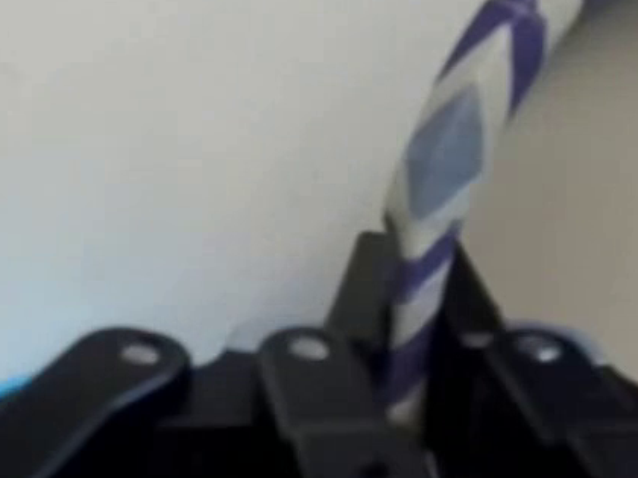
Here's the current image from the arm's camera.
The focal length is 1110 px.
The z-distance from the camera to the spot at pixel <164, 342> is 0.126 m.
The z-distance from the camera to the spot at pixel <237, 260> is 0.346 m.
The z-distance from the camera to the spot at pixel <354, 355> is 0.129 m.
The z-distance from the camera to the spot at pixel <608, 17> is 0.186 m.
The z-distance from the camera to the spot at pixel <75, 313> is 0.320 m.
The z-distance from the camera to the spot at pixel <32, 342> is 0.315 m.
